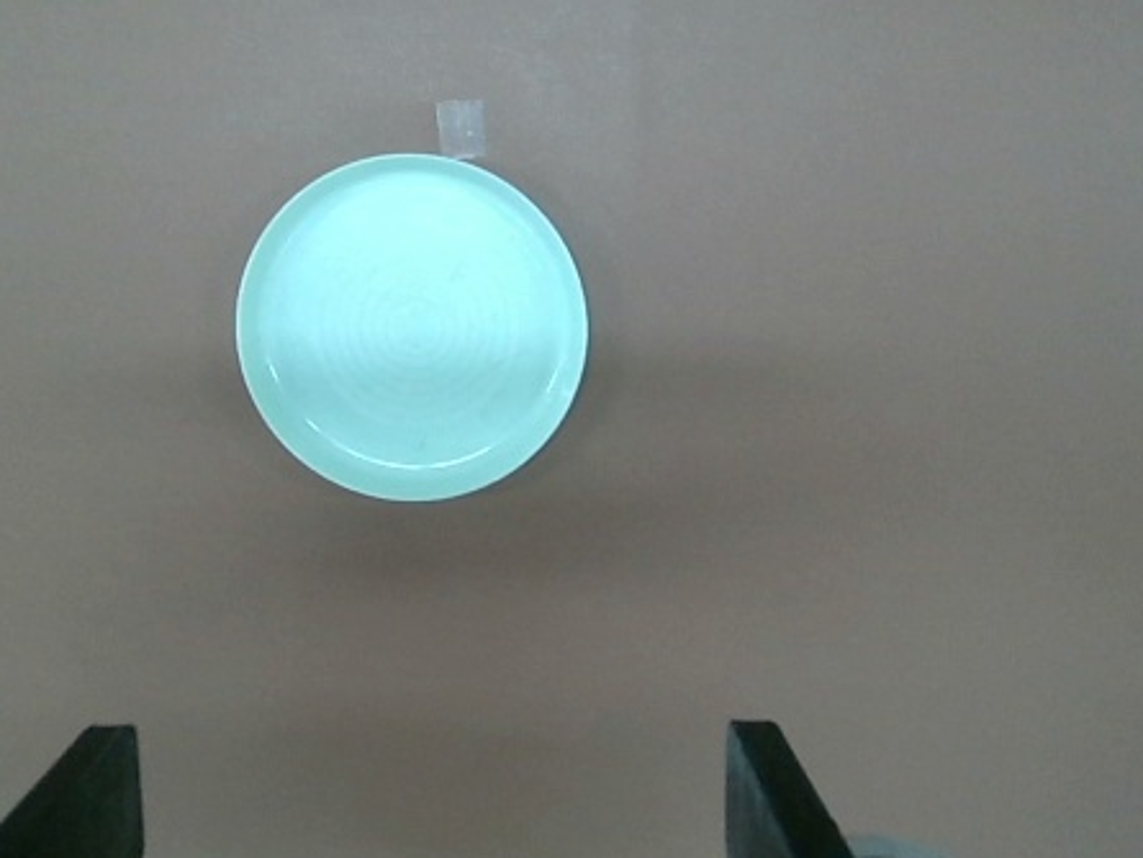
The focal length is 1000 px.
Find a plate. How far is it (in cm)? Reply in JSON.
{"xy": [412, 299], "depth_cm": 53.6}
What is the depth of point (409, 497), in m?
0.544
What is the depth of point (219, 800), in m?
0.589
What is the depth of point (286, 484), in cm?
55.5
